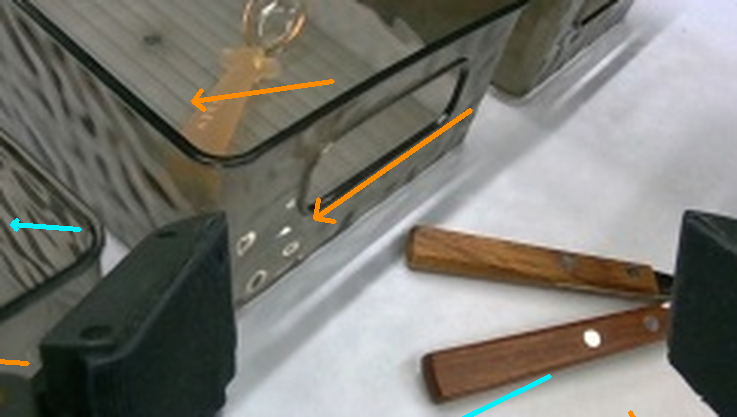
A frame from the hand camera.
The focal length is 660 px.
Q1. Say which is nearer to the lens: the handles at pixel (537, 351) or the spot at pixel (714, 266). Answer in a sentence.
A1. The closer one is the spot at pixel (714, 266).

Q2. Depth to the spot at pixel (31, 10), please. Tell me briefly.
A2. Somewhere near 18.7 cm.

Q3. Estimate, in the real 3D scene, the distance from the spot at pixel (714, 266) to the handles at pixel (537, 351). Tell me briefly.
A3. Straight line: 14.1 cm.

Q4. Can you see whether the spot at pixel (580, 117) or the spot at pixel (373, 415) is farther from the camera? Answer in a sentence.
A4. The spot at pixel (580, 117) lies farther out.

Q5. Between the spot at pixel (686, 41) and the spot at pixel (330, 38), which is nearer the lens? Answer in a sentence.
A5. The closer one is the spot at pixel (330, 38).

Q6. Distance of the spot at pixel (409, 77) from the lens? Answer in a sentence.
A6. It's roughly 20.8 cm from the lens.

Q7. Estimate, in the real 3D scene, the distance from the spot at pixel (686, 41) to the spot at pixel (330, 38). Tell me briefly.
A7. Roughly 23.6 cm in a straight line.

